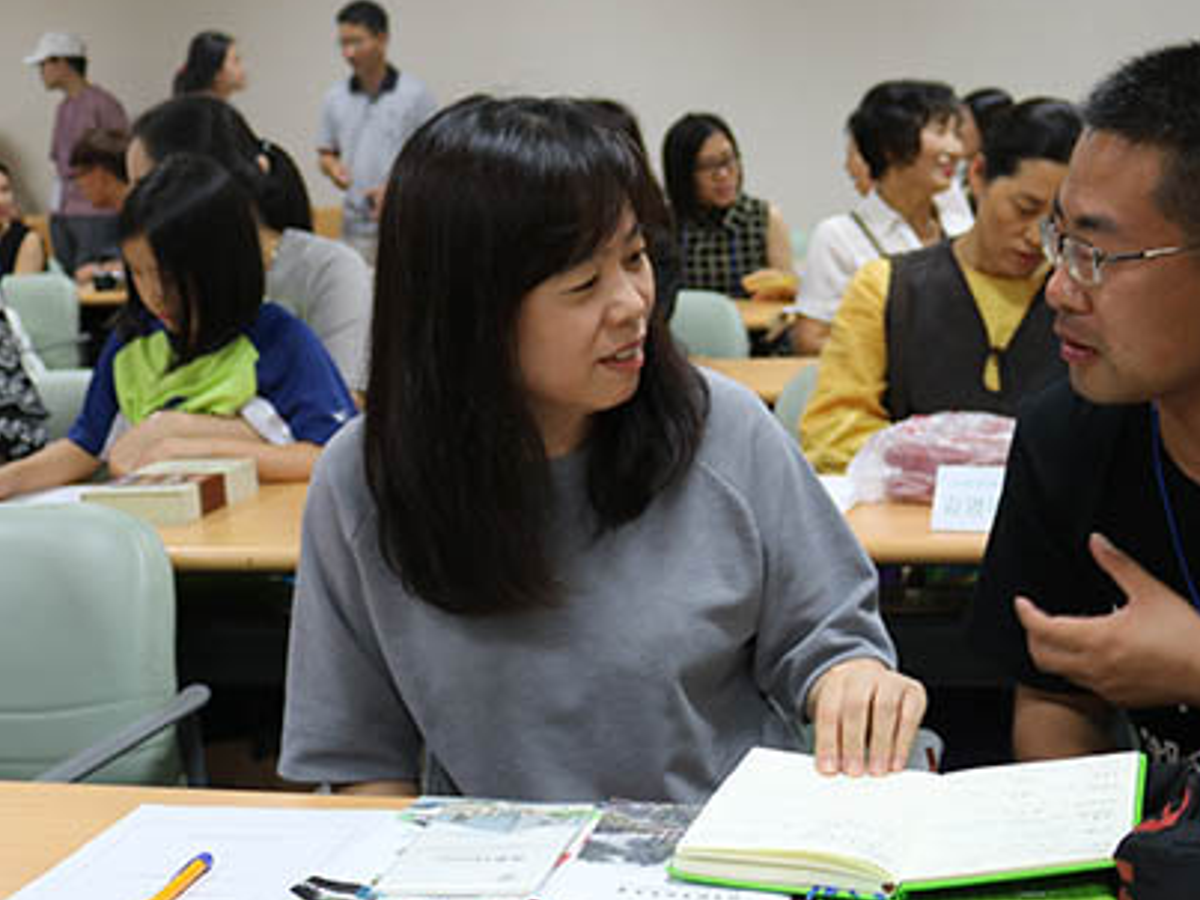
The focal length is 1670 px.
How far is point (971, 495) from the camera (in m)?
2.775
